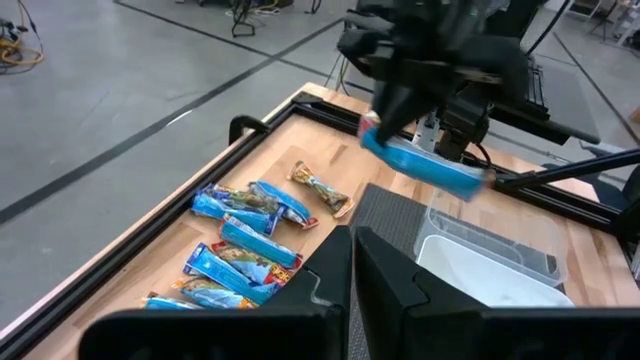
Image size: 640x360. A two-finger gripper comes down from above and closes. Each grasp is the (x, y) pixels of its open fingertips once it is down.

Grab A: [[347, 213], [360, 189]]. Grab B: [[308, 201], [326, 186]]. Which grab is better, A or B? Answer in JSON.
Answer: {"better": "B", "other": "slips"}

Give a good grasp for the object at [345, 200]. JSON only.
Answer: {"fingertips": [[302, 200], [318, 173]]}

